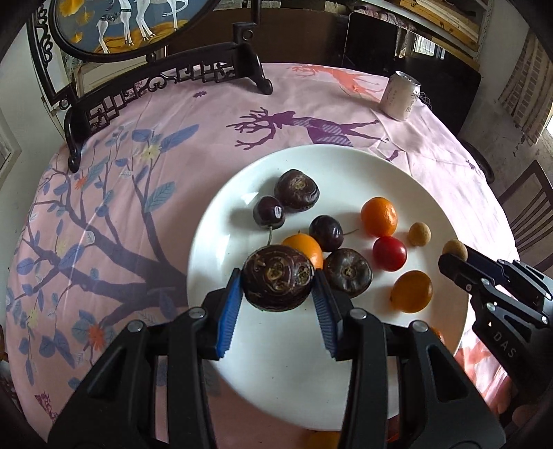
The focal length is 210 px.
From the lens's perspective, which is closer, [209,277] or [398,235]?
[209,277]

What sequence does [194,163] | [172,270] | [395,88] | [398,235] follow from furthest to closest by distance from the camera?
[395,88] → [194,163] → [398,235] → [172,270]

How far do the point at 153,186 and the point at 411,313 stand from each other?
298mm

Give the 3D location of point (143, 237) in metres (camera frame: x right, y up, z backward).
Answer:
(-0.131, -0.018, -0.180)

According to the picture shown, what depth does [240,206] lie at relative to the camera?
18.2 cm

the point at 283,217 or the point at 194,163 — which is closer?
the point at 283,217

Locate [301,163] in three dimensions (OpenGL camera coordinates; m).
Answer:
(0.025, 0.055, -0.205)

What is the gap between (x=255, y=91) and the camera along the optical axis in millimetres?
334

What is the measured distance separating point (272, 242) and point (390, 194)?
0.139 metres

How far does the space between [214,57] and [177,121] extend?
0.492 feet

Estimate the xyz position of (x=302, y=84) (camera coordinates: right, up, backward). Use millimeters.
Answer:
(52, 273, -365)

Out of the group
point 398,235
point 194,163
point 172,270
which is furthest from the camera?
point 194,163

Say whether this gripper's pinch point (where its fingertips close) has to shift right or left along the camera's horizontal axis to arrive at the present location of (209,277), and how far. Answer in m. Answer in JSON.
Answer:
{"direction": "left", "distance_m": 0.048}

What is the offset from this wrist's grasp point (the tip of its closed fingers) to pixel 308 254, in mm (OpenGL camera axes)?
(22, 10, -14)

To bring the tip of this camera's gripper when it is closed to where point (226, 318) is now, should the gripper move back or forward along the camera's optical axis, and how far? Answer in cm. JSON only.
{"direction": "back", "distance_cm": 5.1}

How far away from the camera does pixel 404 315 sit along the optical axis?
151mm

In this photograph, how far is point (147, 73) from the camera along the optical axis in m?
0.245

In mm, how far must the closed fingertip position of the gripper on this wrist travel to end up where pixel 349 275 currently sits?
57

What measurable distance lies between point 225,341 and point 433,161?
0.360 meters

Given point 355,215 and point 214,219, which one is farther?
point 355,215

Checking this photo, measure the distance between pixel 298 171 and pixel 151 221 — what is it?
0.155 meters

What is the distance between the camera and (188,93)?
33.2 cm

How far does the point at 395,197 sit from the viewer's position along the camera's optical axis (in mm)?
206

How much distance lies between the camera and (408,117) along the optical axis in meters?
0.323

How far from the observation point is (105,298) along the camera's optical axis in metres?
0.144

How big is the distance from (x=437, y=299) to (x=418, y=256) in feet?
0.169

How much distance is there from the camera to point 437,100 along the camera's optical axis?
3.580 ft
